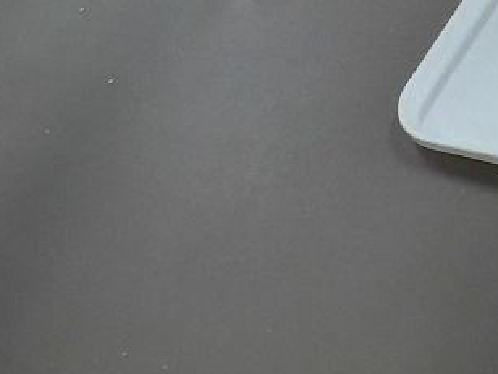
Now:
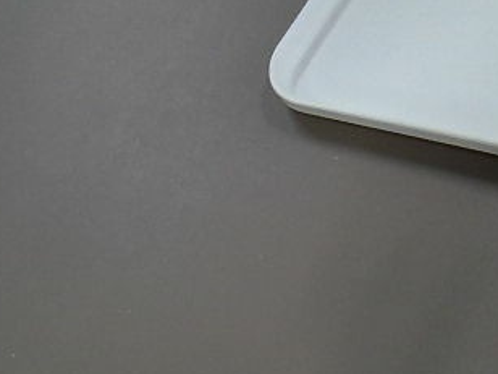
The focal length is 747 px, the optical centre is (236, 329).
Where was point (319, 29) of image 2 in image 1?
[444, 69]
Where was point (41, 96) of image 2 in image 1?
[181, 129]
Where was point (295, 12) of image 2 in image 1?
[419, 51]
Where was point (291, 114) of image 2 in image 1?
[418, 149]
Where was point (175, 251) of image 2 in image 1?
[311, 276]
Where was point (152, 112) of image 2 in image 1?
[286, 146]
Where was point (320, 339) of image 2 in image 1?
[449, 360]
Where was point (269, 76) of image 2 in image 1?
[397, 113]
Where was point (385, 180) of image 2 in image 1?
out of view
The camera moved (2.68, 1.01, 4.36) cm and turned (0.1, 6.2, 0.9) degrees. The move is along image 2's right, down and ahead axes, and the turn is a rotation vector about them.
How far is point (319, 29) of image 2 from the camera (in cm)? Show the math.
Same point in image 1: (444, 69)
Lens distortion: small
With the camera's turn undone = (444, 69) rotated by (-0.1, -6.2, -0.9) degrees = (355, 74)
Parallax in y = 74 − 29 = 45 px
Pixels from centre = 74 − 329 = -255 px
Depth = (focal length × move down − pixels from centre × move ahead) / parallax = (747 × 1.01 − (-255) × 4.36) / 45 = (754.47 − (-1111.8)) / 45 = 1866.27 / 45 = 41.5 cm
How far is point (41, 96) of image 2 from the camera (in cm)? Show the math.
Same point in image 1: (181, 129)
Lens distortion: small
With the camera's turn undone = (181, 129) rotated by (-0.1, -6.2, -0.9) degrees = (96, 129)
Parallax in x = 96 − 41 = 55 px
Pixels from centre = 96 − 236 = -140 px
Depth = (focal length × move right − pixels from centre × move ahead) / parallax = (747 × 2.68 − (-140) × 4.36) / 55 = (2001.96 − (-610.4)) / 55 = 2612.36 / 55 = 47.5 cm
